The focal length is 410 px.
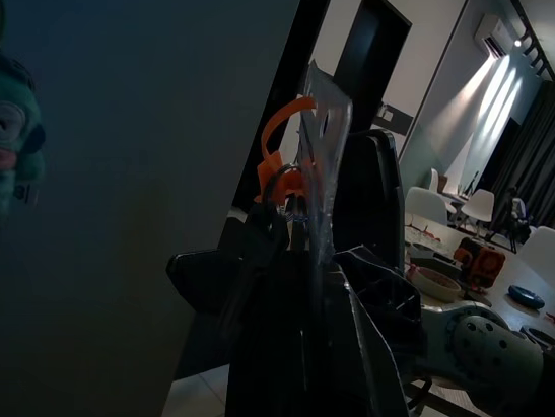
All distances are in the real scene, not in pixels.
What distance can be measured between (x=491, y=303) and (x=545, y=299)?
0.742ft

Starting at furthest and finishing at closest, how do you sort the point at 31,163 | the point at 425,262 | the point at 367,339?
the point at 425,262 → the point at 31,163 → the point at 367,339

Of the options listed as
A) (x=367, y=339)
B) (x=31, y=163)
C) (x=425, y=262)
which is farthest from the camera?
(x=425, y=262)

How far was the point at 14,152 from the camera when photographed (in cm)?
23.7

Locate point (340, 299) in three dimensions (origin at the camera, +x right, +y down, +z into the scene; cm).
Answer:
(1.2, 1.7, 7.7)

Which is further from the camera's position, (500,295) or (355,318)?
(500,295)

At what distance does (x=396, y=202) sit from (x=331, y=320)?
0.16m

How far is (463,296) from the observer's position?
32.21 inches

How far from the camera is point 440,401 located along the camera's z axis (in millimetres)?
447

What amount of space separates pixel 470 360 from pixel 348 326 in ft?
0.85

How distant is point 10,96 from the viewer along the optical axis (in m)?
0.23

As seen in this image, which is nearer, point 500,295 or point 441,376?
point 441,376

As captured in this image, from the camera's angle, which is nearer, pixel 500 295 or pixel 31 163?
pixel 31 163

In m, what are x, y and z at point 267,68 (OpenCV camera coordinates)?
(-0.010, -0.141, 0.411)

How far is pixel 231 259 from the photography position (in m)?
0.13

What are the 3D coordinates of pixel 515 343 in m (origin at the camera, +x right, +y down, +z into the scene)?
(0.171, 0.097, 0.290)

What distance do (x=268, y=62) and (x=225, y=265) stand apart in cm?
32.4

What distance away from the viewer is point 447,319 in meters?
0.29

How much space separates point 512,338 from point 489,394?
0.142 ft

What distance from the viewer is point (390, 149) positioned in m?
0.22

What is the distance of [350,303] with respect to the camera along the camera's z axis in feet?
0.25

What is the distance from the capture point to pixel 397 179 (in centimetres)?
21.9
